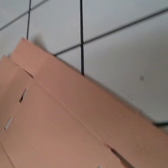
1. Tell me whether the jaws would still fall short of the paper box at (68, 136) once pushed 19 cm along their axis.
No.
